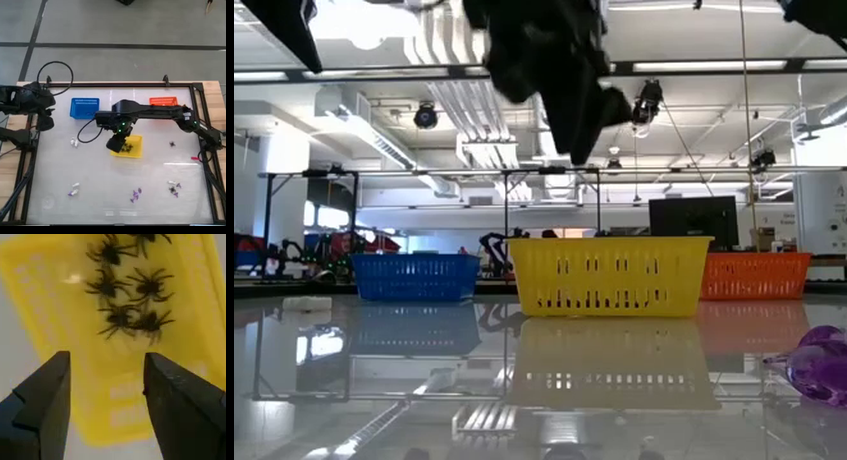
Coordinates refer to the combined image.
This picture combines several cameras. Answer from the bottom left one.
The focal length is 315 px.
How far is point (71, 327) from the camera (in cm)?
23.2
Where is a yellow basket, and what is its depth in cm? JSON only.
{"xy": [58, 270], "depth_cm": 22.3}
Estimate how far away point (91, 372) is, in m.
0.242
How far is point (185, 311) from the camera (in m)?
0.226
